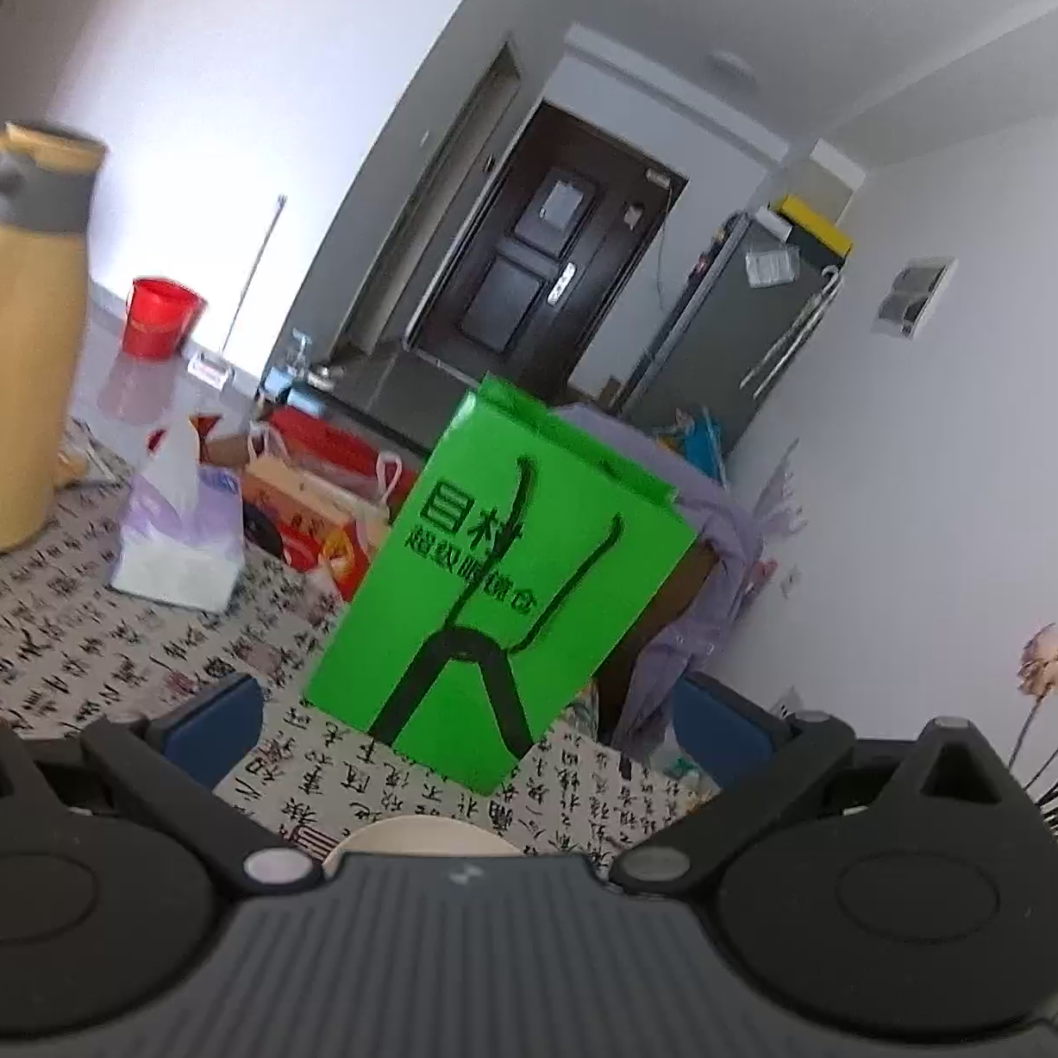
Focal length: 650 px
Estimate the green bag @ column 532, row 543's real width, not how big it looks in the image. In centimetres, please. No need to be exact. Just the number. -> 17
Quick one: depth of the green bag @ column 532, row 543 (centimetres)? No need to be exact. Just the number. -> 42
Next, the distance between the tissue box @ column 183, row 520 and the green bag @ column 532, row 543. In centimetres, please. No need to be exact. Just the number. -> 27
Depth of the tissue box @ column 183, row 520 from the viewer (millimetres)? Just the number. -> 476
